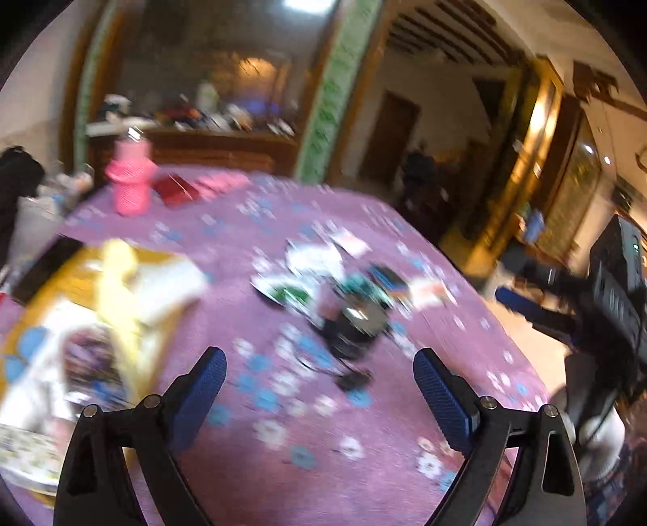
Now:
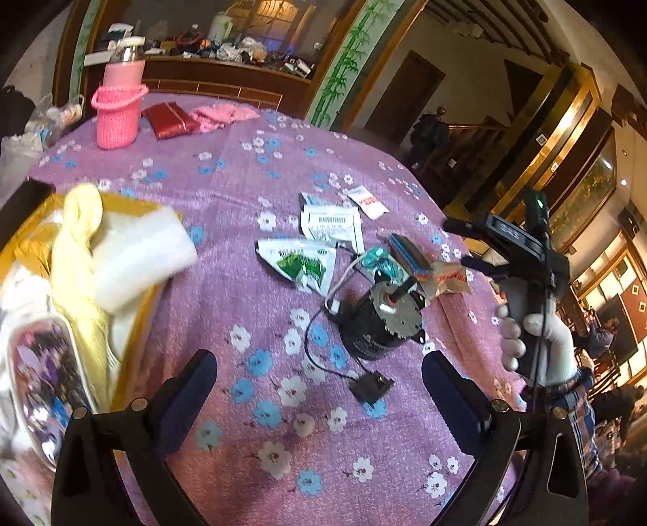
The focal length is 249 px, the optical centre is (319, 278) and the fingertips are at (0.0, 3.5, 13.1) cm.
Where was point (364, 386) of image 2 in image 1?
[348, 381]
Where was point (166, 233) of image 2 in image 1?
[183, 272]
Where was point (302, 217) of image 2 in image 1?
[290, 260]
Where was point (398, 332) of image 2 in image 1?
[367, 330]
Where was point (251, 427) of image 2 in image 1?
[252, 409]
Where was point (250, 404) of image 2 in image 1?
[252, 392]
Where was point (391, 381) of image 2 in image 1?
[373, 376]
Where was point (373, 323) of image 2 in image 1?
[346, 327]
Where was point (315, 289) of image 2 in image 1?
[303, 312]
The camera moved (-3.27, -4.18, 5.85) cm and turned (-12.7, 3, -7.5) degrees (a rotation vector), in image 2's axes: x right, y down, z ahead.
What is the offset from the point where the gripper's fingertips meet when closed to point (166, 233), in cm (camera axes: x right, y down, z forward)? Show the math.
Match in image 1: (183, 272)
Lens distortion: large, but it mostly cancels out here
With the camera's turn undone = (183, 272) rotated by (12.7, -3, 7.5) degrees = (166, 194)
Shift in y = 194 - 233 = -39 px
Pixels from centre = 194 - 278 = -84 px
Depth = (focal length · move down - pixels from centre · move ahead) / shift = (249 · (-4.18) - (-84) · 5.85) / (-39) = (-1040.82 - (-491.4)) / (-39) = -549.42 / (-39) = 14.1 cm
Right of the camera ≈ -10.1 cm
Down from the camera ≈ -3.0 cm
From the fingertips = (right, down, depth) - fingertips = (-10.1, -3.0, 14.1) - (0.0, 3.5, 13.1) = (-10.1, -6.5, 1.0) cm
Between the fingers? no
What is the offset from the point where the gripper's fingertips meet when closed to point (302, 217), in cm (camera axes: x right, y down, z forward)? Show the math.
Match in image 1: (290, 260)
Lens distortion: small
With the camera's turn undone = (290, 260) rotated by (12.7, -3, 7.5) degrees = (282, 198)
Shift in x = 282 - 302 = -20 px
Pixels from centre = 282 - 319 = -37 px
Depth = (focal length · move right - pixels from centre · move ahead) / shift = (249 · (-3.27) - (-37) · 5.85) / (-20) = (-814.23 - (-216.45)) / (-20) = -597.78 / (-20) = 29.9 cm
Right of the camera ≈ -2.0 cm
Down from the camera ≈ -7.5 cm
From the fingertips = (right, down, depth) - fingertips = (-2.0, -7.5, 29.9) - (0.0, 3.5, 13.1) = (-2.0, -11.0, 16.8) cm
Between the fingers? no
